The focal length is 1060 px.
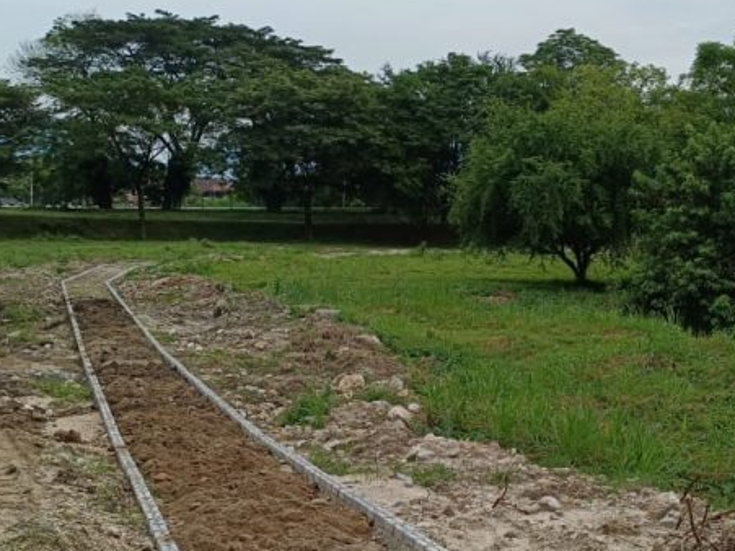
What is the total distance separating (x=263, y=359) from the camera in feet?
45.5

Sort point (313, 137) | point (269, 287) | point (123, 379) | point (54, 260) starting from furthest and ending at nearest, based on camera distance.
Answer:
1. point (313, 137)
2. point (54, 260)
3. point (269, 287)
4. point (123, 379)

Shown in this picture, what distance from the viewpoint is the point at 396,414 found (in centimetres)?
982

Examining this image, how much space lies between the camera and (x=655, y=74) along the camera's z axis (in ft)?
116

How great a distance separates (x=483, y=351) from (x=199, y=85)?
3944 cm

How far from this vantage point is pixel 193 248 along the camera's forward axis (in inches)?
1513

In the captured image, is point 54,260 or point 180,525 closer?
point 180,525

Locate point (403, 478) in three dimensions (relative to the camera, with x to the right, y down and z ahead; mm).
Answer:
(271, 1530, 7931)

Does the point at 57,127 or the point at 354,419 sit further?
the point at 57,127

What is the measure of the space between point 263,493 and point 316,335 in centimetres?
758

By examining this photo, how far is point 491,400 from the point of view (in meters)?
10.4

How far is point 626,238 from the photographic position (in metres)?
25.4

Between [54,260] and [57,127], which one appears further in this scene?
[57,127]

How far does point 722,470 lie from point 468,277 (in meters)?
20.1

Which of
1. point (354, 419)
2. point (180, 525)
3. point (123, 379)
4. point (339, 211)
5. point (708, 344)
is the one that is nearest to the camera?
point (180, 525)

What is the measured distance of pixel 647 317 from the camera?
19.5 metres

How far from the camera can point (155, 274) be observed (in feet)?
93.8

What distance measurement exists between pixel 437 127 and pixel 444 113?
41.1 inches

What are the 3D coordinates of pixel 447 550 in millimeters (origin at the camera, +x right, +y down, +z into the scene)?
(466, 1610, 6119)

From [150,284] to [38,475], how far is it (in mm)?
18343

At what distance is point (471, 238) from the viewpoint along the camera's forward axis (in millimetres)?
26741

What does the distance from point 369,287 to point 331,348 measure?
9396 millimetres

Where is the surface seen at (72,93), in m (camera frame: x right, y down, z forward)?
(-12.26, -7.58, 46.73)
